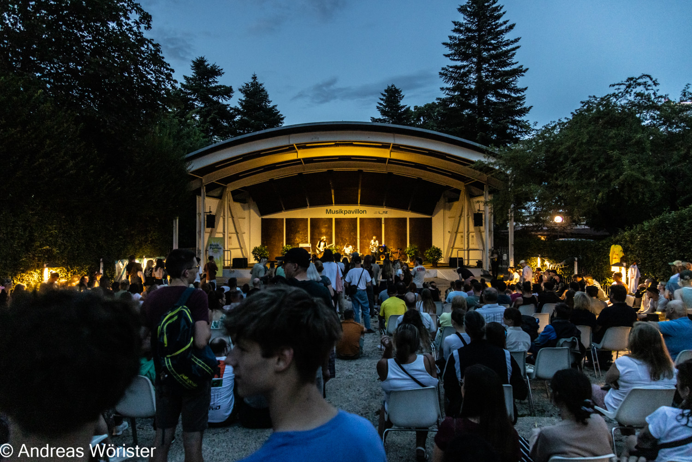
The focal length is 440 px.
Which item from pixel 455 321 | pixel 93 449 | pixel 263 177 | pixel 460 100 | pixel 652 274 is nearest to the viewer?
pixel 93 449

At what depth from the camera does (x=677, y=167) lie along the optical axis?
12.9m

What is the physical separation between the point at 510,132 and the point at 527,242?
15.9 metres

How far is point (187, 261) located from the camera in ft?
9.57

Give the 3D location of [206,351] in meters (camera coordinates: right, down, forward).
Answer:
(-0.89, 0.77, 2.79)

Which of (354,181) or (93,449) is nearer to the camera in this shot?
(93,449)

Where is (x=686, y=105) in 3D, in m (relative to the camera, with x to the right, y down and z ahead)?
(10.60, -3.90, 13.59)

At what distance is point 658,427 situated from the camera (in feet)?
7.88

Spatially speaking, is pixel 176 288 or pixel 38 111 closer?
pixel 176 288

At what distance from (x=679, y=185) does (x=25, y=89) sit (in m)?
18.1

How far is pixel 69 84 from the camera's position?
11.7 m

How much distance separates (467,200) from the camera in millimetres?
21844

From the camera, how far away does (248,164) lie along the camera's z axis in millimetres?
19469

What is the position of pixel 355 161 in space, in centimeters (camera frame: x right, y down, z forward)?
(47, -345, 2162)

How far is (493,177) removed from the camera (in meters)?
16.8

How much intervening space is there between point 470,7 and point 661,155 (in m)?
25.1

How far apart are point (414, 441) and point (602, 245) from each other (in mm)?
13464

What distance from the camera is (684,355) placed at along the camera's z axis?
14.1 feet

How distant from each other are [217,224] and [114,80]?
10.3 metres

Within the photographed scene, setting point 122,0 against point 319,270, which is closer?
point 319,270

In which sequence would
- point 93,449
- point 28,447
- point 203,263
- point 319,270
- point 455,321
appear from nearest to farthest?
1. point 28,447
2. point 93,449
3. point 455,321
4. point 319,270
5. point 203,263

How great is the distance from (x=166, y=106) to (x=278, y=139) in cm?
420

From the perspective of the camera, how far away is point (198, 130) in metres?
28.5
